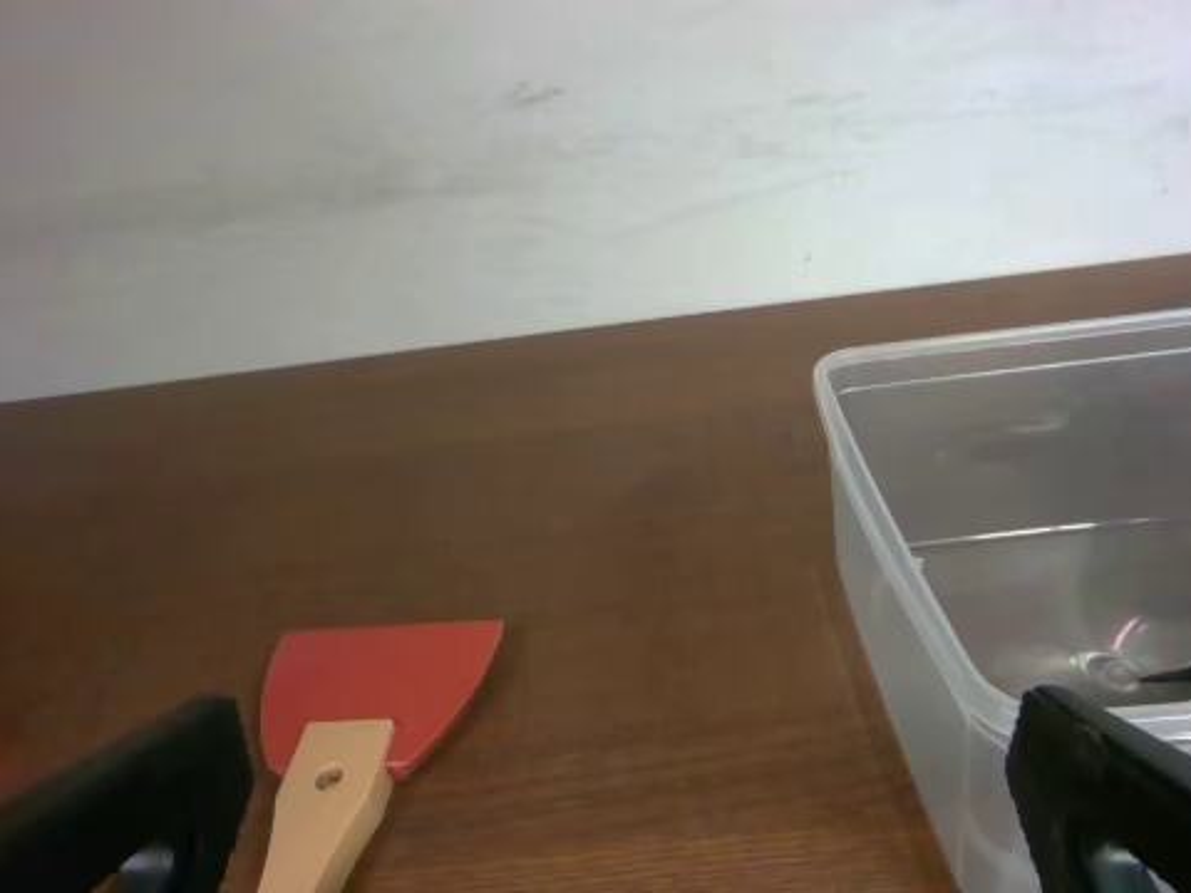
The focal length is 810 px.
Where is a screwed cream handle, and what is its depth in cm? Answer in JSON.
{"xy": [338, 782], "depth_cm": 27.8}
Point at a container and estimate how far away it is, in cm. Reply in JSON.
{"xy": [1083, 462], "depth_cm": 34.6}
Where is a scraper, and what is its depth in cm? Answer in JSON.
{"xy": [370, 685], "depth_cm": 31.3}
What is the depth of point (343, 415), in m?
0.543
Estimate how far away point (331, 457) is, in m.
0.499
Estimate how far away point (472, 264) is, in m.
0.591
